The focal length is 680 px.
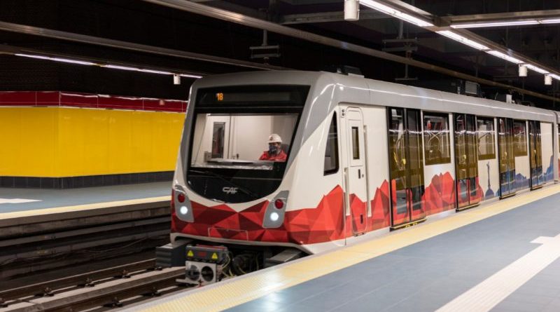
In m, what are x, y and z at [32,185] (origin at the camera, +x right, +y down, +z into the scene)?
(-7.62, 0.91, 21.05)

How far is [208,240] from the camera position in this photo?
8297mm

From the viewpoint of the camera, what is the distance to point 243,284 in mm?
6535

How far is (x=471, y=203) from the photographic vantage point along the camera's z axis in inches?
527

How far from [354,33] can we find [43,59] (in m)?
9.80

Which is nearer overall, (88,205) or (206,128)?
(206,128)

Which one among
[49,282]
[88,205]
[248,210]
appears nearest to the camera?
[248,210]

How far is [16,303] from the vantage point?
927cm

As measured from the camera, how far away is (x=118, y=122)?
22.3m

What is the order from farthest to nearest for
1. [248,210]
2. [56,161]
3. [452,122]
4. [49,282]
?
[56,161]
[452,122]
[49,282]
[248,210]

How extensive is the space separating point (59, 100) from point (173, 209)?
42.4 ft

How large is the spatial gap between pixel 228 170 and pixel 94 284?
3.65 meters

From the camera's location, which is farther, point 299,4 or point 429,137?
point 299,4

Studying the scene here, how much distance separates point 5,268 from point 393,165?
737cm

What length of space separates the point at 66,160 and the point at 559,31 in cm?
1561

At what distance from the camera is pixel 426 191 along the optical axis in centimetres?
1111

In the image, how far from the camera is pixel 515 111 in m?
17.2

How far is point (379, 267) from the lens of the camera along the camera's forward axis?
7.32 m

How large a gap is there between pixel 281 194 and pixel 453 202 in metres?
5.68

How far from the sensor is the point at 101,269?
1249cm

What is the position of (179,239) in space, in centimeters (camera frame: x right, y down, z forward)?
(-127, 106, 866)

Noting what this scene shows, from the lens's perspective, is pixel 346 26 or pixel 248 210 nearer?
pixel 248 210

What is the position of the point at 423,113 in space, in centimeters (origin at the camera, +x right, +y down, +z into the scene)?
(234, -70, 1115)
